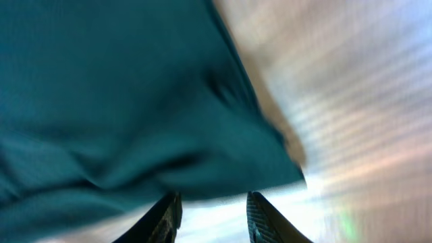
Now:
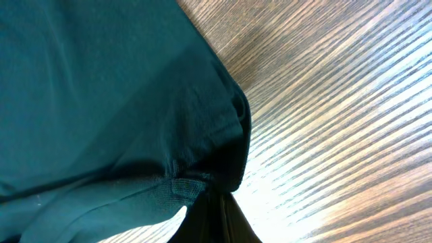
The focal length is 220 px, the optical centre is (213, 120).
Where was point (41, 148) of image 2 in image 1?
out of view
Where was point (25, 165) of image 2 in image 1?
out of view
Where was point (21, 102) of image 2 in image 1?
out of view
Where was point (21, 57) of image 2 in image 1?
out of view
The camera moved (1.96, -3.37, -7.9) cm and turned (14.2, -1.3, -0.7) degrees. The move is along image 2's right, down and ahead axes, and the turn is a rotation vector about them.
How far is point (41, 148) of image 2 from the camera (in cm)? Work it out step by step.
In image 1: out of view, so can't triangulate
Estimated depth: about 25.0 cm
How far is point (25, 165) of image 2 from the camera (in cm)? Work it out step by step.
In image 1: out of view, so can't triangulate
Estimated depth: about 26.3 cm
